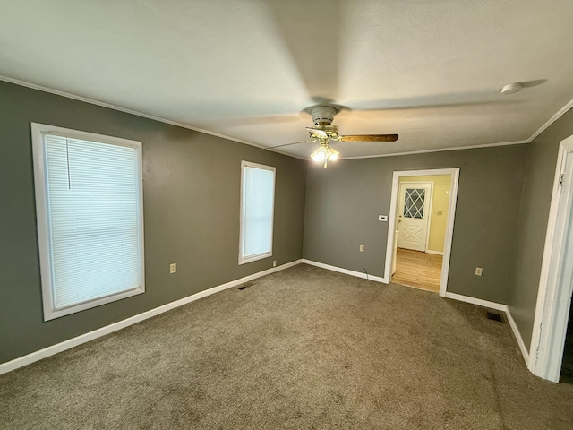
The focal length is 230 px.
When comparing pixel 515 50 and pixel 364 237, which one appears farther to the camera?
pixel 364 237

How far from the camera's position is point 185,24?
44.3 inches

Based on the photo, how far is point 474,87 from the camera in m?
1.61

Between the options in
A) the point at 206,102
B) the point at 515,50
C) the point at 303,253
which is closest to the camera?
the point at 515,50

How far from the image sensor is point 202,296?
130 inches

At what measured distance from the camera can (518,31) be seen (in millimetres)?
1069

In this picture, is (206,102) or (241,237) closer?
(206,102)

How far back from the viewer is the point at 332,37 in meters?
1.16

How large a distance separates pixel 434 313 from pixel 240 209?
3149 mm

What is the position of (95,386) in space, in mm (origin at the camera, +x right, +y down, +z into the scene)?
(-1462, 1311, 1750)

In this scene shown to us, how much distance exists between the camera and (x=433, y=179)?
20.6ft

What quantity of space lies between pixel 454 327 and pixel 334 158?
8.21 feet

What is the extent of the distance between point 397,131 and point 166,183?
285cm

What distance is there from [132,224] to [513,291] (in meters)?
4.73

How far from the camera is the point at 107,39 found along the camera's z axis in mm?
1256

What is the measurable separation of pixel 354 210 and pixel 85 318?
13.6ft

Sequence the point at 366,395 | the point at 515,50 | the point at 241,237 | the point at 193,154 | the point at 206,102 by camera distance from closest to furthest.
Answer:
the point at 515,50 → the point at 366,395 → the point at 206,102 → the point at 193,154 → the point at 241,237

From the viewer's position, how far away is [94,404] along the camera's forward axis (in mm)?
1601

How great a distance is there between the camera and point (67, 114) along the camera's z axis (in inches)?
80.4

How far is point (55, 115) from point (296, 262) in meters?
4.26

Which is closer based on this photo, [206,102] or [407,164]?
[206,102]

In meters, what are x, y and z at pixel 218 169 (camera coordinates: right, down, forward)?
(-0.99, -0.66, 3.32)

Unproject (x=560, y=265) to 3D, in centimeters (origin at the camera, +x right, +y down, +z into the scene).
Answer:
(222, 41, 185)
